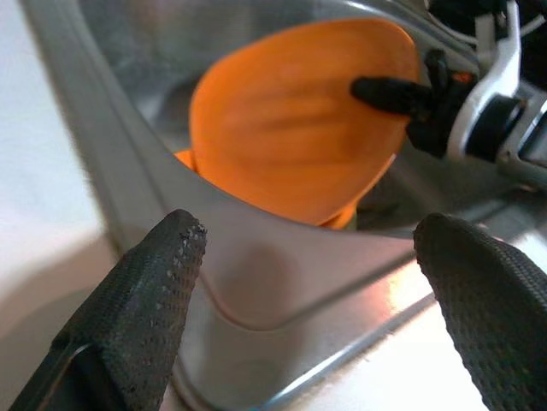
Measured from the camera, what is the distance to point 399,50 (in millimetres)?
319

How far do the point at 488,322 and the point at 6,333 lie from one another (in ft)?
0.423

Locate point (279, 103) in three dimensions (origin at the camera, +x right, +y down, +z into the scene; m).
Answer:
(0.004, -0.106, 0.347)

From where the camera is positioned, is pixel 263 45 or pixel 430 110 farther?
pixel 263 45

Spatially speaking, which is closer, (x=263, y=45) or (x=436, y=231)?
(x=436, y=231)

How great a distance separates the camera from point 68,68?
0.194 meters

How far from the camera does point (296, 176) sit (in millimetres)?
312

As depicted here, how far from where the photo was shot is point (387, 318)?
5.61 inches

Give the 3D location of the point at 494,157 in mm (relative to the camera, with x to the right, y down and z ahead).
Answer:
(153, -36, 239)

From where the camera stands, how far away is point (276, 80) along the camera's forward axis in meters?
0.355

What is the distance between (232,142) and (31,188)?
20.3 centimetres

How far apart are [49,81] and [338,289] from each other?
0.601 feet

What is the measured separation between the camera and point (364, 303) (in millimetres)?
143

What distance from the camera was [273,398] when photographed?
0.108m

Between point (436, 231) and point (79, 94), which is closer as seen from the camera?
point (436, 231)

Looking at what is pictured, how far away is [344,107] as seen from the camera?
0.326 meters

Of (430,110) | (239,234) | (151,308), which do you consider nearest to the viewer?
(151,308)

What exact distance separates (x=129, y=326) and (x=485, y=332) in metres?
0.069

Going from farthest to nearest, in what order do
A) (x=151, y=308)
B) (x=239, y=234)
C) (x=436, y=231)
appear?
(x=239, y=234) > (x=436, y=231) > (x=151, y=308)

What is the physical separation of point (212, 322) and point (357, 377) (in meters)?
0.057

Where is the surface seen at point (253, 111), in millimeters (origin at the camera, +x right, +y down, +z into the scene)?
(-23, -96, 343)

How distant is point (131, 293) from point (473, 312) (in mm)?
71

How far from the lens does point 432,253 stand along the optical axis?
0.307ft
